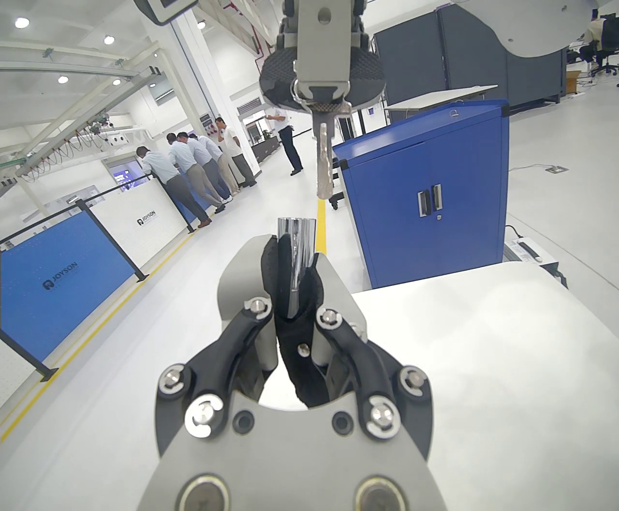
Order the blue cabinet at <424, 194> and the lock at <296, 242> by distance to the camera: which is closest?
The lock
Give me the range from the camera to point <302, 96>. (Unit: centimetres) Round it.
10 centimetres
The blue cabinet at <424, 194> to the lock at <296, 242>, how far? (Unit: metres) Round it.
1.01 metres
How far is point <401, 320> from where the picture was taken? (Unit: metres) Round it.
0.45 metres
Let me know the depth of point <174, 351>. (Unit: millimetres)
1585 millimetres
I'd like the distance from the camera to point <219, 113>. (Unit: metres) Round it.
5.26 metres
